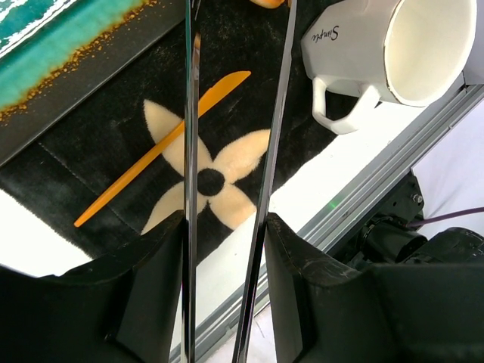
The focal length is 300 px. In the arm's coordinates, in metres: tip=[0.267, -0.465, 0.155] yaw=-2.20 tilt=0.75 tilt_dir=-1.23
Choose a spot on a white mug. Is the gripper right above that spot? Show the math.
White mug: at (375, 51)
Spot straight below the gripper: (164, 168)
Error right in the picture: about 0.113 m
Error up in the picture: about 0.087 m
Picture right, in the arm's axes = (cos(yaw), sin(yaw)) = (cos(-2.20), sin(-2.20)) = (-0.589, -0.808)
Picture up, in the arm's axes = (-sin(yaw), cos(yaw)) = (0.808, -0.589)
Move = error right * picture right + error up * picture up = 0.113 * (-0.589, -0.808) + 0.087 * (0.808, -0.589) = (0.004, -0.143) m
Target = tip + move = (0.267, -0.465) + (0.004, -0.143) = (0.271, -0.608) m
Distance to move = sqrt(0.004^2 + (-0.143)^2) = 0.143 m
Lined up (within 0.02 m)? 0.143 >= 0.02, so no
